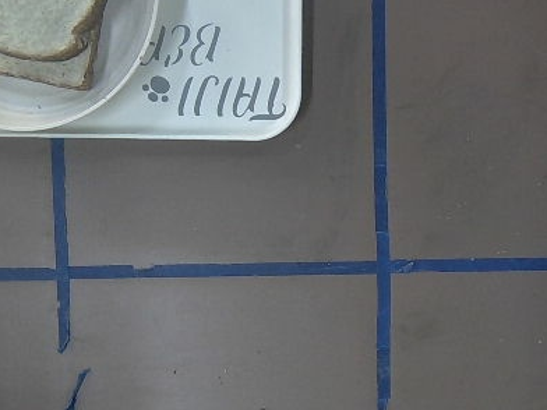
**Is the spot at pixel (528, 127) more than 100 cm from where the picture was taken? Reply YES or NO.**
NO.

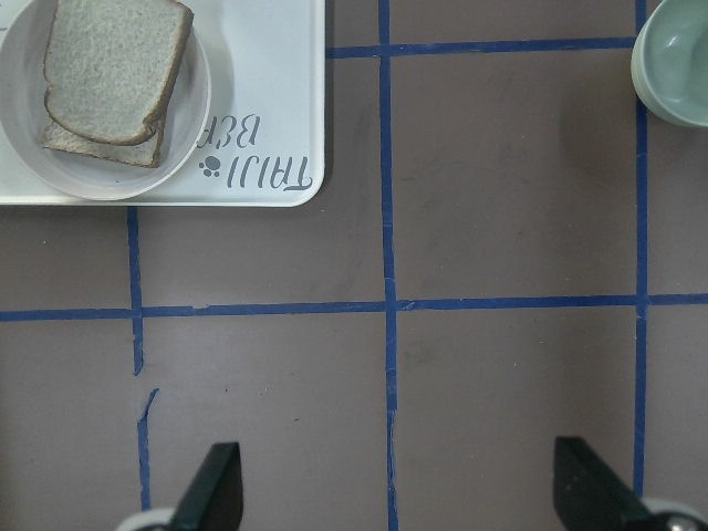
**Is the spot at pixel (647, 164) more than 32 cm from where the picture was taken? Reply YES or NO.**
YES.

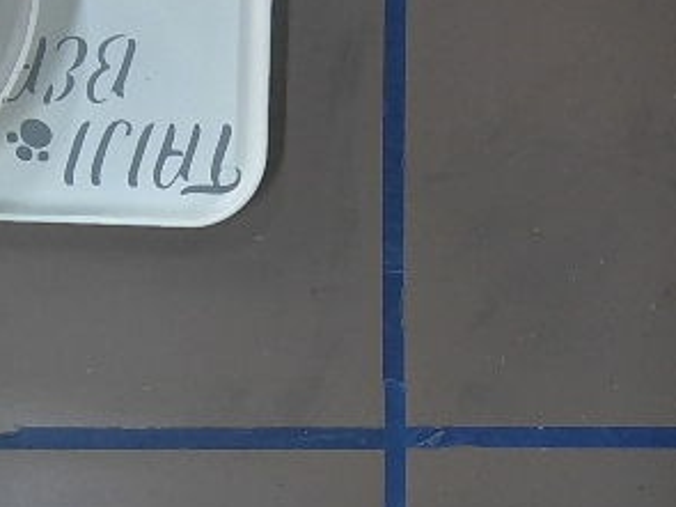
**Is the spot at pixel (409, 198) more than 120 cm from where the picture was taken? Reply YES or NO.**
NO.

